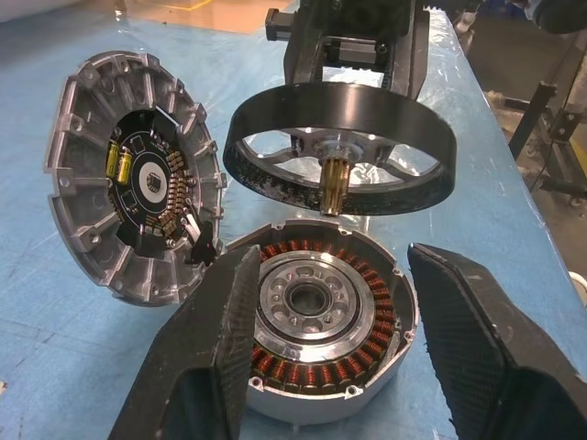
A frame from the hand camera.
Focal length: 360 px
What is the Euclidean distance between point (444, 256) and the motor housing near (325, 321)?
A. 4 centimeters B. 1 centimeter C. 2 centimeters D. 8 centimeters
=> D.
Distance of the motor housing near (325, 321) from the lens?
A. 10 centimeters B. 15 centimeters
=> B.
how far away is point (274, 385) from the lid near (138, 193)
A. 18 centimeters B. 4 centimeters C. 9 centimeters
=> C.
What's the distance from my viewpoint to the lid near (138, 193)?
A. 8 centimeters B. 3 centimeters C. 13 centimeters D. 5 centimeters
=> C.
